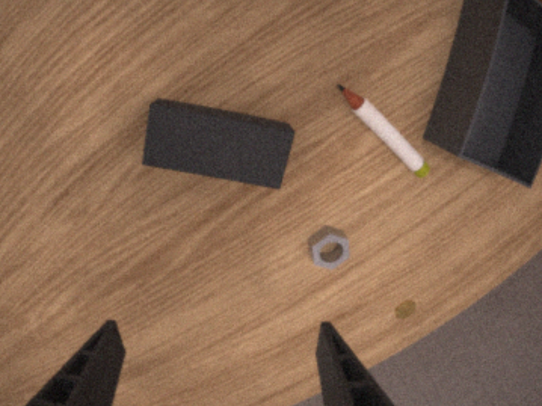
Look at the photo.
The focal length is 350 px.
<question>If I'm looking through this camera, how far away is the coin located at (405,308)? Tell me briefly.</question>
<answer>Estimated at 28.5 centimetres.</answer>
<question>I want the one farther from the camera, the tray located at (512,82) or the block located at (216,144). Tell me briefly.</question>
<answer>The more distant is the tray.</answer>
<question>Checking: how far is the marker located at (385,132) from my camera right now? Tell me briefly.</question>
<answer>Estimated at 20.6 centimetres.</answer>
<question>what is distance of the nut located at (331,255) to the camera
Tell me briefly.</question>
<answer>Roughly 24.5 centimetres from the viewpoint.</answer>
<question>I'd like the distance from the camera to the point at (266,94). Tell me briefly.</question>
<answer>About 20.0 centimetres.</answer>
